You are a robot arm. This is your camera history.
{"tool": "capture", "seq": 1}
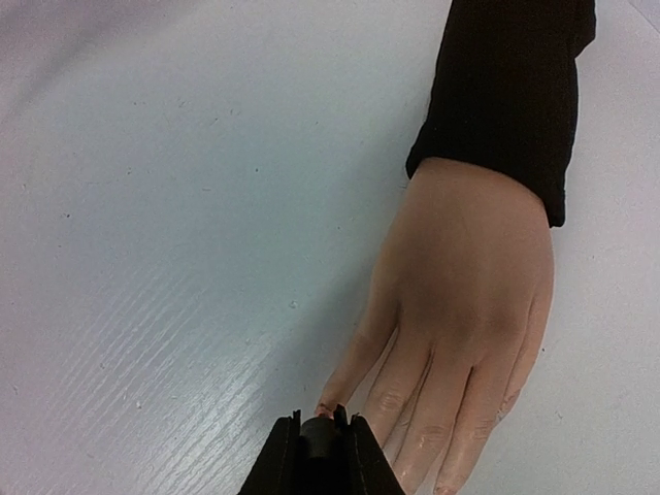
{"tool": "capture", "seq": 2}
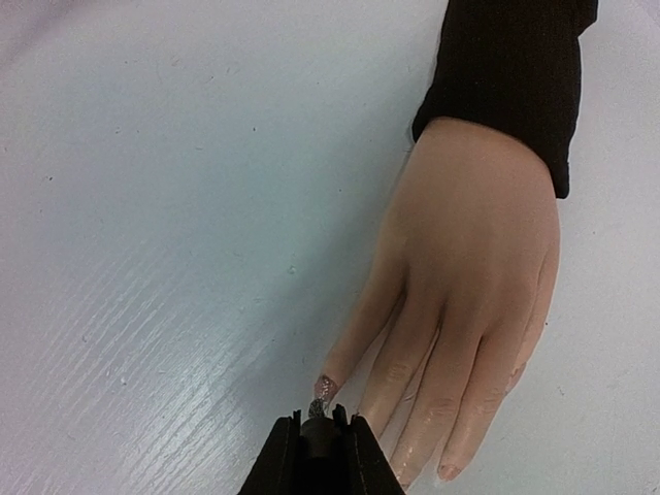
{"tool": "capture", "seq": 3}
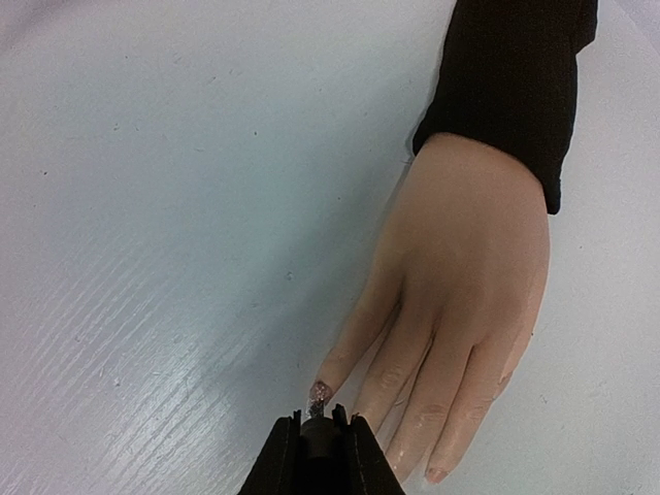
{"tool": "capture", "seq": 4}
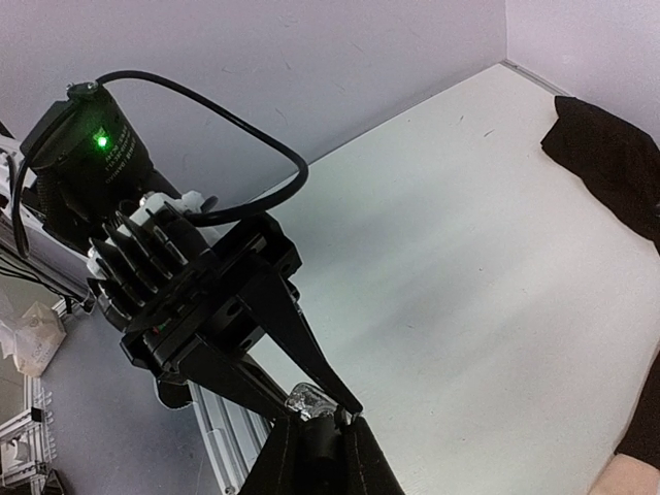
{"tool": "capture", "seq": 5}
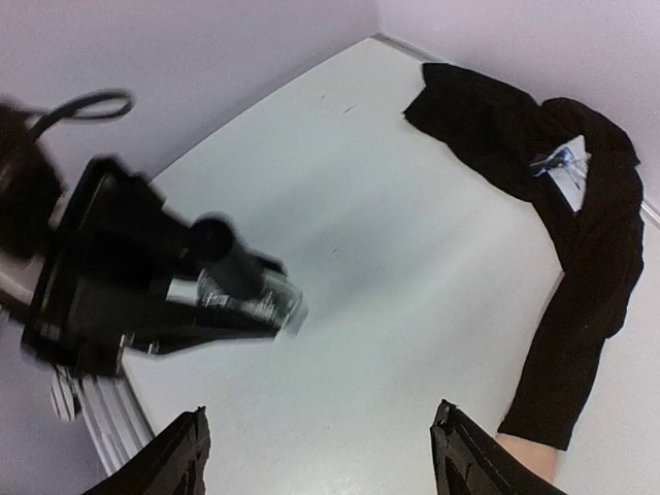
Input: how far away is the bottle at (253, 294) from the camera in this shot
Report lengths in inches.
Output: about 4.8 in
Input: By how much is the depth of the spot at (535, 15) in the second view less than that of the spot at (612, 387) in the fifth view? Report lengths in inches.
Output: 6.5 in
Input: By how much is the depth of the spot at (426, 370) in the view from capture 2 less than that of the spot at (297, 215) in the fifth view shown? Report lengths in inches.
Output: 14.2 in
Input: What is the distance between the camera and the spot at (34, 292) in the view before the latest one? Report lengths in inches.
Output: about 23.3 in
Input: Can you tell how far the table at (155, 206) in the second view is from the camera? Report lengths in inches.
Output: about 5.7 in
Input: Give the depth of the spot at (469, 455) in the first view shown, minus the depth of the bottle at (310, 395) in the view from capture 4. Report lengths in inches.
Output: -1.0 in
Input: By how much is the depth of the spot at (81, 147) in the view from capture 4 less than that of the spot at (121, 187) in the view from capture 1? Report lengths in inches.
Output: 1.1 in
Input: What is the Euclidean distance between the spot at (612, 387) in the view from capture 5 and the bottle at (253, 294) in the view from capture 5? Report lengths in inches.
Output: about 16.6 in
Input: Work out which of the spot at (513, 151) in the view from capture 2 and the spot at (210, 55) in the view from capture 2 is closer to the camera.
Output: the spot at (513, 151) in the view from capture 2
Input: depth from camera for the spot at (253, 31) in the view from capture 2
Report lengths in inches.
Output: about 6.3 in
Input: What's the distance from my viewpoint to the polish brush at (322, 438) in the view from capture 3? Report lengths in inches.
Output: about 3.1 in
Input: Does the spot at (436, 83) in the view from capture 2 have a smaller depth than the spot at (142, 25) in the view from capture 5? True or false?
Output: true
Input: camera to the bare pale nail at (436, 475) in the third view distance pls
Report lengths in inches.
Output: about 5.3 in
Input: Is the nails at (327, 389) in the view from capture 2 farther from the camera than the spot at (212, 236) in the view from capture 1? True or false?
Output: false
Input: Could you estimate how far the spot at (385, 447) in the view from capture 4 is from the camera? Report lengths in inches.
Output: about 14.0 in
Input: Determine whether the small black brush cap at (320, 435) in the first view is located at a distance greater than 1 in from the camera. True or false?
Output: true
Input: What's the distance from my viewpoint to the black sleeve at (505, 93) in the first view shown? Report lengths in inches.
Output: about 5.3 in
